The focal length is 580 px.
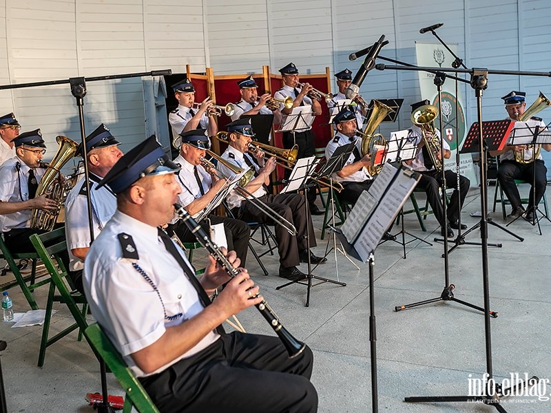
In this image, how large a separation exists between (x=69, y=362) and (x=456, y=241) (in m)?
4.08

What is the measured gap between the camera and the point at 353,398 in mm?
3267

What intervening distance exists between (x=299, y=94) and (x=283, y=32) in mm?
2783

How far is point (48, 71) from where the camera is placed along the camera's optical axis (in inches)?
356

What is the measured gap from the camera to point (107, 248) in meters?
2.20

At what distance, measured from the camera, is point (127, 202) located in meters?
2.37

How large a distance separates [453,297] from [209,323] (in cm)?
298

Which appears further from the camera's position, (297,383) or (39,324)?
(39,324)

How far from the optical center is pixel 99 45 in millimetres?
9573

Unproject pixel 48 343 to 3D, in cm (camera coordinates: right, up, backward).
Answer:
(-158, -96, -398)

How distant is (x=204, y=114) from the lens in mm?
7814

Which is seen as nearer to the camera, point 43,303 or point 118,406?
point 118,406

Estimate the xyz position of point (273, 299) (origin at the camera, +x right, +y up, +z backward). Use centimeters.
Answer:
(-2, -82, -504)

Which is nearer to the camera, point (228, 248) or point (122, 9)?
point (228, 248)

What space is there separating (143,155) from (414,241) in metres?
4.93

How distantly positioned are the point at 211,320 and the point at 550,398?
206cm

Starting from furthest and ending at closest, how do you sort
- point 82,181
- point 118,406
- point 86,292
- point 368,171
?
point 368,171, point 82,181, point 118,406, point 86,292

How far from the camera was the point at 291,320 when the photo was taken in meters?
4.53

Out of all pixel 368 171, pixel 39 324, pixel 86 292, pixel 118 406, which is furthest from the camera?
pixel 368 171

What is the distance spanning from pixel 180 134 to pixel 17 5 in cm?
498

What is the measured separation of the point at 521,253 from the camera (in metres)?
5.97

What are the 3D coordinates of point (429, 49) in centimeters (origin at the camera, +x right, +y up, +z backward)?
(247, 251, -928)

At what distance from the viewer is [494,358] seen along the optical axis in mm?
3665
